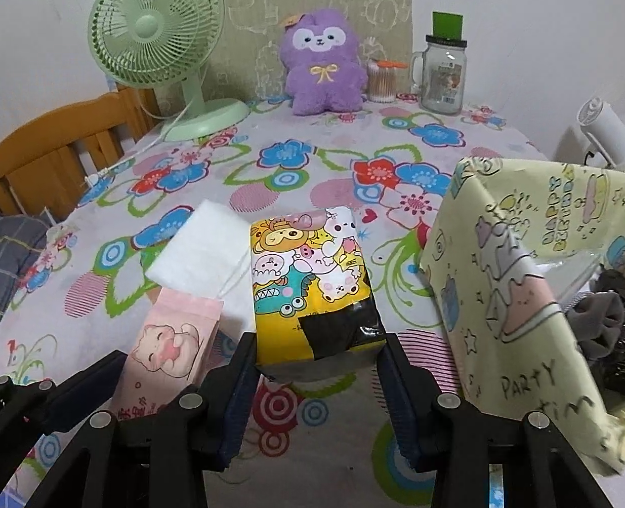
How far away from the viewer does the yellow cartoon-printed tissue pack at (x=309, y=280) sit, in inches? The yellow cartoon-printed tissue pack at (x=309, y=280) sits about 5.0 in away.
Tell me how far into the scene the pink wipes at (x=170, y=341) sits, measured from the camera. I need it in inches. The pink wipes at (x=170, y=341) sits about 5.2 in away.
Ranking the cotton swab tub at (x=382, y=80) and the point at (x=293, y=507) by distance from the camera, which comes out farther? the cotton swab tub at (x=382, y=80)
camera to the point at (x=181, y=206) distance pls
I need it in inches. Close to 12.8 in.
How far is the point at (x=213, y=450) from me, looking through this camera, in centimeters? The depth is 6.4 cm.
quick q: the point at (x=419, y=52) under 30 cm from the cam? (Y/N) N
